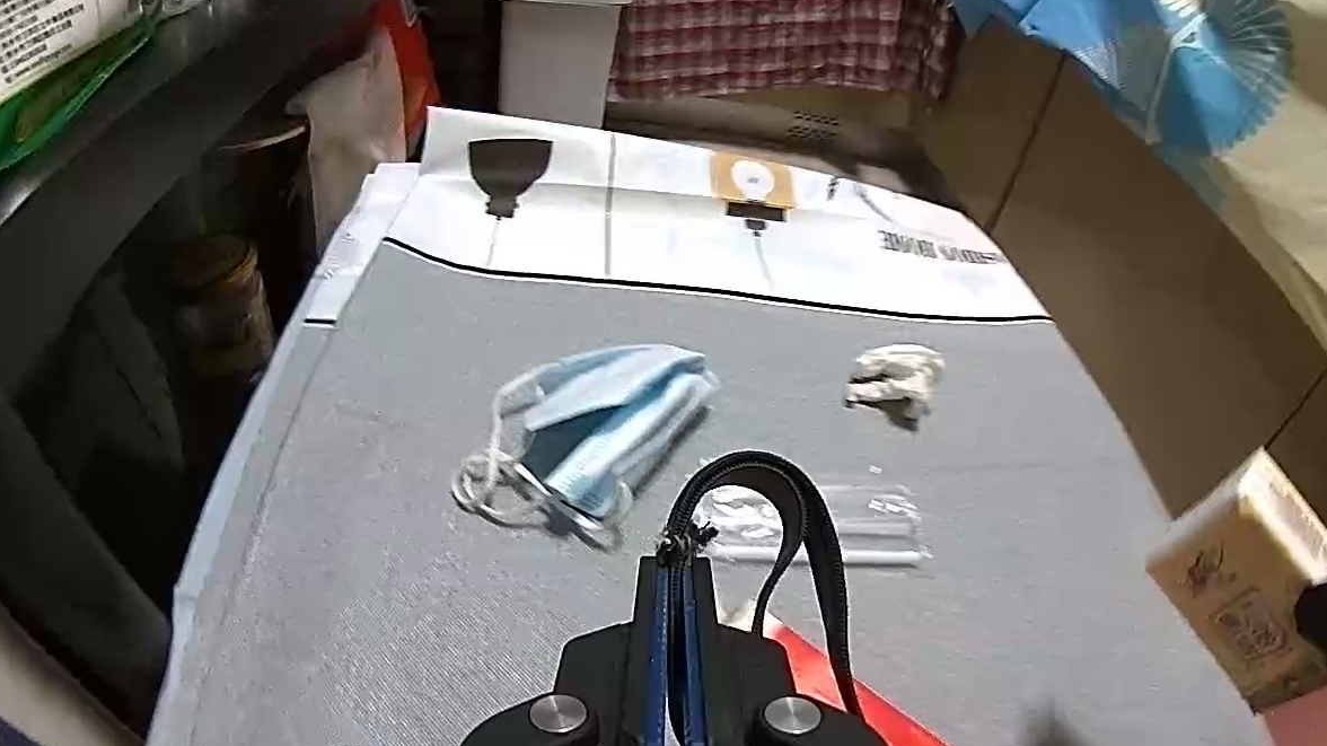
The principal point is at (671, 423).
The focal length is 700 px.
What would the coordinates of the crumpled white tissue be in the camera's reference frame (x right, y down, z forward), in centimeters?
=> (11.0, -1.6, 35.0)
